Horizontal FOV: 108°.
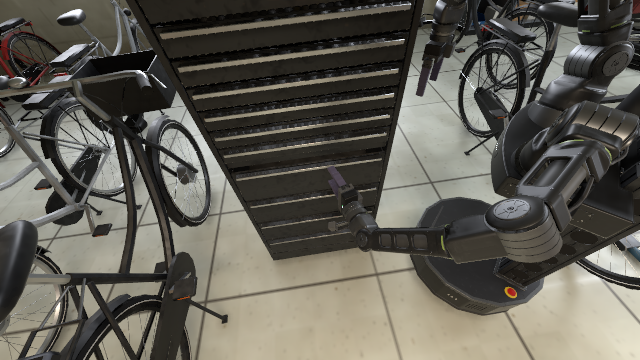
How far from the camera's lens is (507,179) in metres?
0.666

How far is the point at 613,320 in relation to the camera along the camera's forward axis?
1.174 m

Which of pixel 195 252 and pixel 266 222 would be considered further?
pixel 195 252

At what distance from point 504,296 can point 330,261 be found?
0.861 metres

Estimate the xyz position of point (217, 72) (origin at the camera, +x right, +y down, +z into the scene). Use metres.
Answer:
(-0.254, -0.267, 0.585)

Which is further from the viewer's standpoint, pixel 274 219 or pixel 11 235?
pixel 274 219

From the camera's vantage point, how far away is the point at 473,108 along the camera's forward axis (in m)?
2.356

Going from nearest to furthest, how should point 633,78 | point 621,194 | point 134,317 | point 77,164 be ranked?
point 621,194 → point 134,317 → point 77,164 → point 633,78

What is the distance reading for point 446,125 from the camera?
2.216m

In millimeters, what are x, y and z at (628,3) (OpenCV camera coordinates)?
(784, -449, 600)

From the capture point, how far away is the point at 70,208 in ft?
4.723

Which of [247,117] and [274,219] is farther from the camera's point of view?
[274,219]

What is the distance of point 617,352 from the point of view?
1.096m

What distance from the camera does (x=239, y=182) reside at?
0.897 meters

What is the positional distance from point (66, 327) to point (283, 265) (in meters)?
1.235

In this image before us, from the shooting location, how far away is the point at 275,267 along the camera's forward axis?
145.8 cm

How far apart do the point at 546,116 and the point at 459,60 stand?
2.818m

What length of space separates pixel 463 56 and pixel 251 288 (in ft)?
11.891

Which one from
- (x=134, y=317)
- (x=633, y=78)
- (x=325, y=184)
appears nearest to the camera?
(x=325, y=184)

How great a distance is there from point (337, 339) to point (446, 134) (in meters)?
1.868

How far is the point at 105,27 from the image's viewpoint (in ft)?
10.570

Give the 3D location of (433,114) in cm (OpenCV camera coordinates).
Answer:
(112.4, -64.9, 233.6)

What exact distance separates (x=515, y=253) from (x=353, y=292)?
106.9 cm
